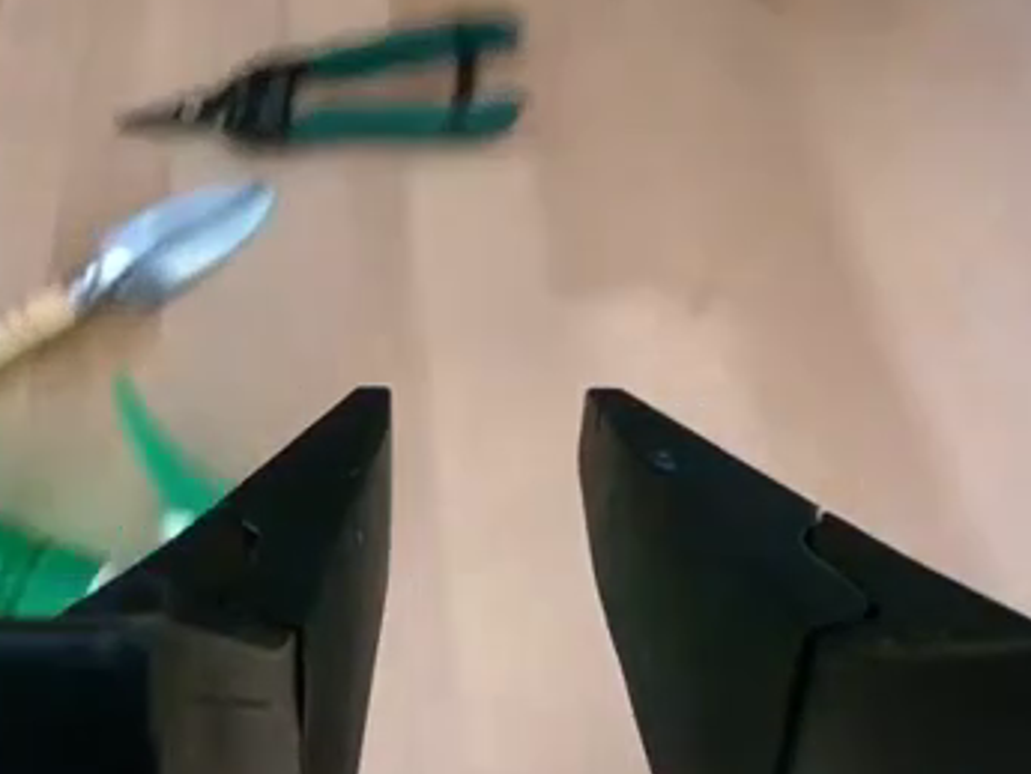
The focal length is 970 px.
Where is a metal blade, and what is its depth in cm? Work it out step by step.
Pixel: (183, 234)
Edge pixels: (80, 304), (262, 183)
Size in the image = sqrt((262 - 80)**2 + (304 - 183)**2) = 219 px
True size ~ 8.0 cm
Distance from the camera = focal length * true size / size in the image = 970 * 8.0 / 219 = 35.4 cm
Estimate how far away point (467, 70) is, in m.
0.374
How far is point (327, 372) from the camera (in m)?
0.323
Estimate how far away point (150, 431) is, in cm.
29.5
